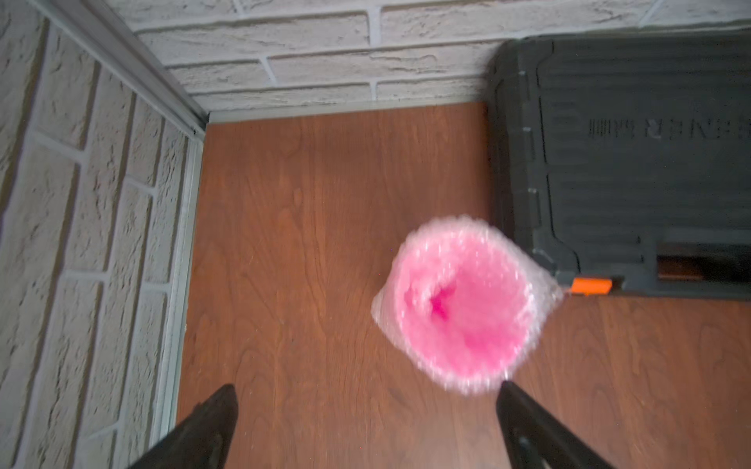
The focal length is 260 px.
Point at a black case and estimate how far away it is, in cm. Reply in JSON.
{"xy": [622, 116], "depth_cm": 28.1}
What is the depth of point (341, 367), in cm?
32.2
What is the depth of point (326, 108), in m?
0.410
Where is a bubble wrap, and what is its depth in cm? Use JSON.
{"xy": [465, 300], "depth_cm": 18.8}
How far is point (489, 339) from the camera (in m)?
0.164
